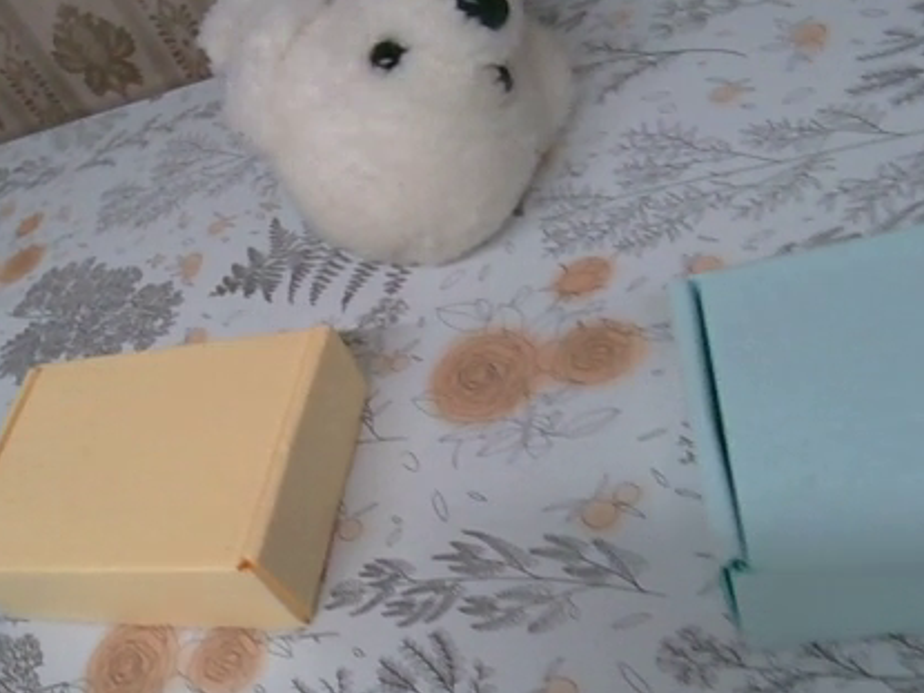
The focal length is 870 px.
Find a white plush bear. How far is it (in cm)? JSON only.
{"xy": [386, 67], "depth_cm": 31.7}
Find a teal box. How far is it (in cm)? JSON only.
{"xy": [871, 379], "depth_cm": 22.3}
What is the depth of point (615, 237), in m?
0.344
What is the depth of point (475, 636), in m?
0.277
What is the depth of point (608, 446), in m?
0.294
